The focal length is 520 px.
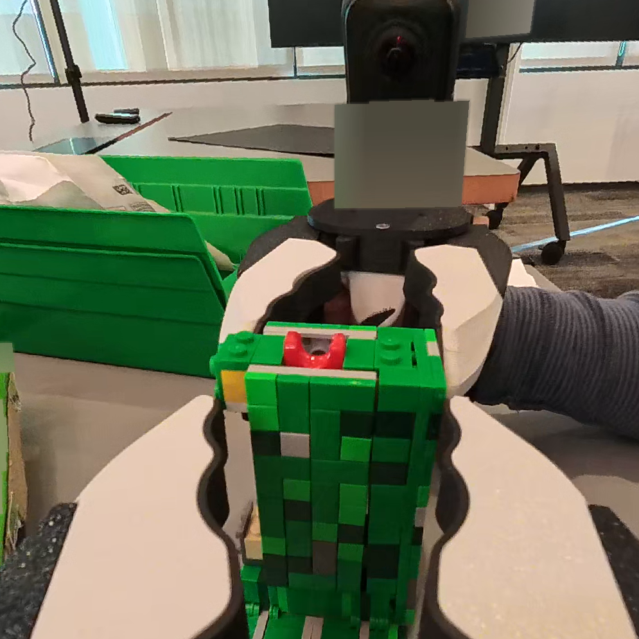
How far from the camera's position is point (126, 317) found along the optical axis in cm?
41.1

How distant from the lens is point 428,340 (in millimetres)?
143

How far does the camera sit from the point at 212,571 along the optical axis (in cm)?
7.1

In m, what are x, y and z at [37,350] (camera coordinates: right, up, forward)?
(-0.245, -0.036, 0.464)

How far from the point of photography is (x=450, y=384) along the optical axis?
144 millimetres

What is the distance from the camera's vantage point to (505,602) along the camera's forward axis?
65 millimetres

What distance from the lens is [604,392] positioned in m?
0.29

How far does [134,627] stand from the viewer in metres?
0.06

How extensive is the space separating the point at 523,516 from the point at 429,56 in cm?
19.4

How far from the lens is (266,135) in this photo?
105.8 centimetres

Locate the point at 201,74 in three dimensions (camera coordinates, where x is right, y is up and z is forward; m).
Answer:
(-0.748, 1.469, 3.836)

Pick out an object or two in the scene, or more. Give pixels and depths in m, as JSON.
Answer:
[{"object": "tall green lego model", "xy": [331, 495], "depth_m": 0.136}, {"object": "green bin", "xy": [51, 275], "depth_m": 0.414}]
